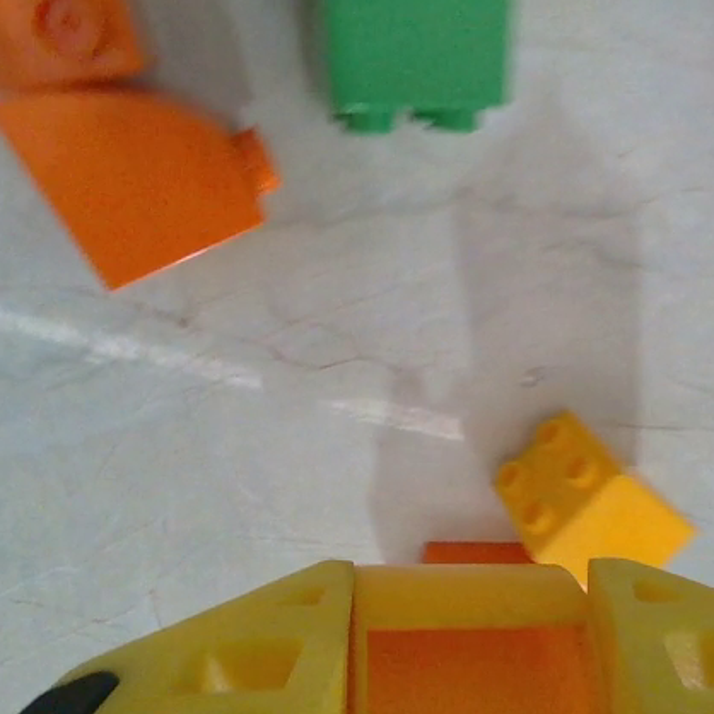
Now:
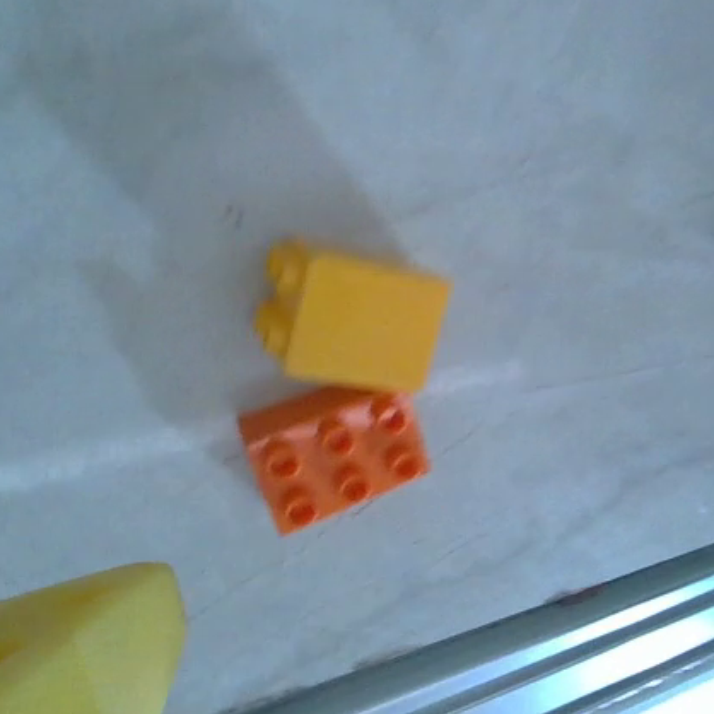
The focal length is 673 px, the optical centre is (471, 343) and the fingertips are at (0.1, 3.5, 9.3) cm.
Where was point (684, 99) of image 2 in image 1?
out of view
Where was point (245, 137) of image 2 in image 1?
[584, 317]
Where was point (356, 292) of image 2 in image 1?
[632, 515]
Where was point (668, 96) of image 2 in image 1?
out of view
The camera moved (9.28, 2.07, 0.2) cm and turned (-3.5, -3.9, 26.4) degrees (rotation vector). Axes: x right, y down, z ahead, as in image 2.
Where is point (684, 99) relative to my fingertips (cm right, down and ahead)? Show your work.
Same point in image 1: out of view, so can't triangulate
Depth by eye: about 22.9 cm
Right of the camera = (x - centre x) * depth / focal length = (684 - 471) * 22.9 / 673 = 7.2 cm
Down from the camera = (y - centre y) * depth / focal length = (99 - 343) * 22.9 / 673 = -8.3 cm
Offset = (right, down, depth) - fingertips = (7.2, -8.3, 22.9) - (0.1, 3.5, 9.3) = (7.1, -11.8, 13.6) cm
If I closed now, would that point be between the fingertips? no
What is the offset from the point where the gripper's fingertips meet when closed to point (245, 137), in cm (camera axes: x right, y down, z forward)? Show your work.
Same point in image 1: (584, 317)
Lens distortion: small
Without the rotation = (584, 317) rotated by (3.5, 3.9, -26.4) degrees = (598, 217)
Disparity in x = 598 - 245 = 353 px
Pixels from centre = 598 - 471 = 127 px
Depth = (focal length * move right - pixels from centre * move ahead) / disparity = (673 * 9.28 - 127 * 0.2) / 353 = (6245.44 - 25.4) / 353 = 6220.04 / 353 = 17.6 cm
Right of the camera = (x - centre x) * depth / focal length = (245 - 471) * 17.6 / 673 = -5.9 cm
Down from the camera = (y - centre y) * depth / focal length = (137 - 343) * 17.6 / 673 = -5.4 cm
Offset = (right, down, depth) - fingertips = (-5.9, -5.4, 17.6) - (0.1, 3.5, 9.3) = (-6.0, -8.9, 8.3) cm
If I closed now, would that point be between the fingertips? no
